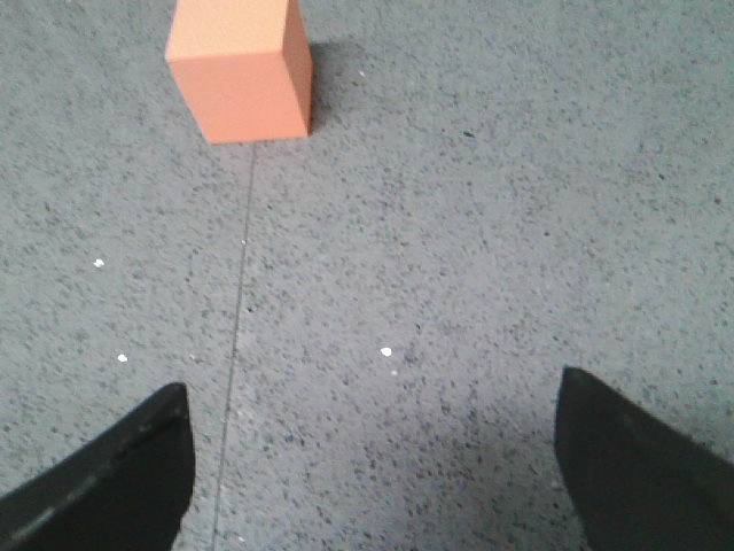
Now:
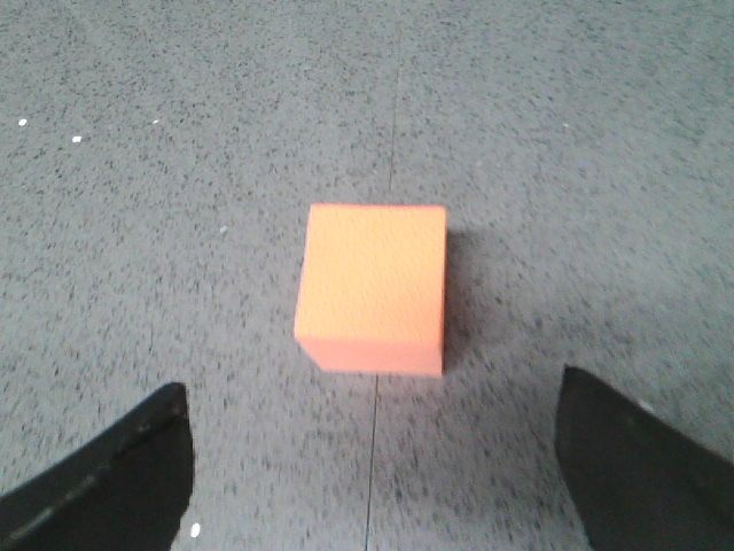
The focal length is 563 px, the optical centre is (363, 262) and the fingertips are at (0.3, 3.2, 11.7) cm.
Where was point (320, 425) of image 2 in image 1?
[206, 180]
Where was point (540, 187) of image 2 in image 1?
[389, 8]
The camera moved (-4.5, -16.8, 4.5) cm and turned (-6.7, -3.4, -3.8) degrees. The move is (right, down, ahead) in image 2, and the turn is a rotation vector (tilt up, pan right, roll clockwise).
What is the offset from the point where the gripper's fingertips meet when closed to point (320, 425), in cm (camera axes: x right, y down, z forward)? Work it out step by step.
In image 1: (206, 180)
Lens distortion: small
Without the rotation = (206, 180) rotated by (6.7, 3.4, 3.8) degrees = (246, 104)
Disparity in y = 104 − 425 = -321 px
Pixels from centre = 104 − 262 = -158 px
Depth = (focal length × move down − pixels from centre × move ahead) / disparity = (563 × (-16.8) − (-158) × 4.5) / (-321) = (-9458.4 − (-711)) / (-321) = -8747.4 / (-321) = 27.3 cm
Right of the camera = (x − centre x) × depth / focal length = (320 − 363) × 27.3 / 563 = -2.1 cm
Down from the camera = (y − centre y) × depth / focal length = (425 − 262) × 27.3 / 563 = 7.9 cm
From the fingertips = (right, down, depth) − fingertips = (-2.1, 7.9, 27.3) − (0.3, 3.2, 11.7) = (-2.4, 4.7, 15.6) cm
If I closed now, would that point be between the fingertips? no
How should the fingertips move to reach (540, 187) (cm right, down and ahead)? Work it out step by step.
In image 1: (389, 8)
Lens distortion: small
Without the rotation = (389, 8) rotated by (6.7, 3.4, 3.8) degrees = (446, -74)
Disparity in y = -74 − 187 = -261 px
Pixels from centre = -74 − 262 = -336 px
Depth = (focal length × move down − pixels from centre × move ahead) / disparity = (563 × (-16.8) − (-336) × 4.5) / (-261) = (-9458.4 − (-1512)) / (-261) = -7946.4 / (-261) = 30.4 cm
Right of the camera = (x − centre x) × depth / focal length = (540 − 363) × 30.4 / 563 = 9.6 cm
Down from the camera = (y − centre y) × depth / focal length = (187 − 262) × 30.4 / 563 = -4.0 cm
From the fingertips = (right, down, depth) − fingertips = (9.6, -4.0, 30.4) − (0.3, 3.2, 11.7) = (9.3, -7.2, 18.7) cm
If I closed now, would that point be between the fingertips? no
